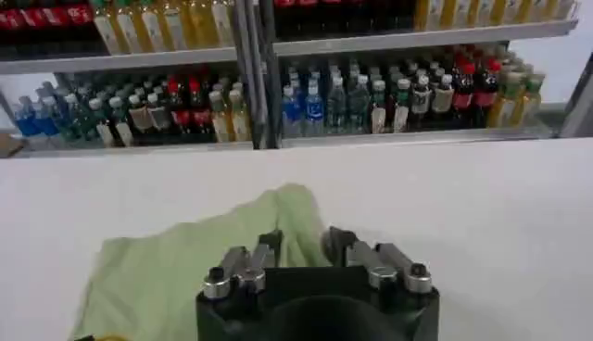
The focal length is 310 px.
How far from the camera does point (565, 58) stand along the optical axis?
4.312ft

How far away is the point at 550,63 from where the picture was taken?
1319mm

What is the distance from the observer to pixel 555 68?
51.93 inches
